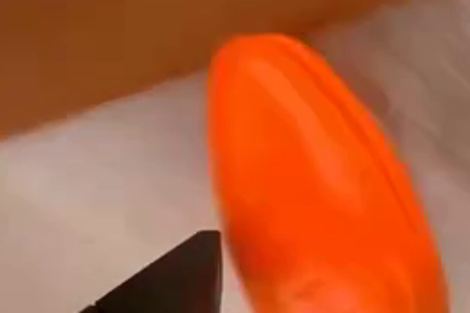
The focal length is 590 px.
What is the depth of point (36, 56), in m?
0.118
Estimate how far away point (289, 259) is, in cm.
10.1
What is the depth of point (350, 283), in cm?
9.9
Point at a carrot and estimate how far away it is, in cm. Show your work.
Position in the image: (326, 229)
Edges: (241, 280), (421, 213)
Size in pixels = √((421 − 241)² + (280 − 213)²) = 192 px
Real size ≈ 3.4 cm
Depth = focal length × real size / size in pixels = 590 × 3.4 / 192 = 10.4 cm
